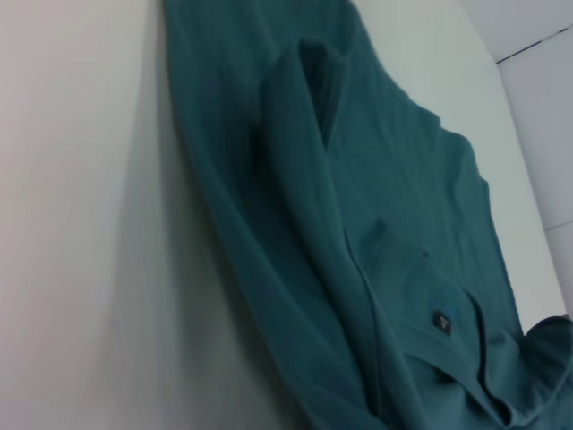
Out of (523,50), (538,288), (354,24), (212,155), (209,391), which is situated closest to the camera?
(209,391)

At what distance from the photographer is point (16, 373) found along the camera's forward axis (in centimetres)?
16.0

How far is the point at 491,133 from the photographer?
854 mm

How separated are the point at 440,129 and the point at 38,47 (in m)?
0.456

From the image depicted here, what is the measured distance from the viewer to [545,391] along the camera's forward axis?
1.613 ft

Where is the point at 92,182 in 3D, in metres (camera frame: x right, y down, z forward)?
(-0.070, -0.014, 0.205)

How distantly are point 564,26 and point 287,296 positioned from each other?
1063mm

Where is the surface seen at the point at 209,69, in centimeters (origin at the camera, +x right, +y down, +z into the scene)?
(-3.7, -7.8, 28.4)

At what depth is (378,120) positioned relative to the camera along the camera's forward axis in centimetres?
46.2

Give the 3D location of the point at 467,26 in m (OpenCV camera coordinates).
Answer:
(0.342, -0.353, 1.007)

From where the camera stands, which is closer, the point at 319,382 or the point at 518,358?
the point at 319,382

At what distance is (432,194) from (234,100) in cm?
28.0

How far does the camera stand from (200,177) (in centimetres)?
24.6

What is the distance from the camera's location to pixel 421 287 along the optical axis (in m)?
0.389

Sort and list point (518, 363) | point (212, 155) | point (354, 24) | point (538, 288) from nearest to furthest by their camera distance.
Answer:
point (212, 155) < point (354, 24) < point (518, 363) < point (538, 288)

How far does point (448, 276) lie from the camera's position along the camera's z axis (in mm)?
432

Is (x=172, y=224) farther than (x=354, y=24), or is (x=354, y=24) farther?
(x=354, y=24)

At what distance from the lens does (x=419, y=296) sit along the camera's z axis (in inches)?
14.97

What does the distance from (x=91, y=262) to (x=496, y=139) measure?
805 mm

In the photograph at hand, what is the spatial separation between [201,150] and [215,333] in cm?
8.4

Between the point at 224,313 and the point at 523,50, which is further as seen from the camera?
the point at 523,50

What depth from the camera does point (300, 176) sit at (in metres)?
0.270

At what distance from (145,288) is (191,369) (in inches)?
1.43
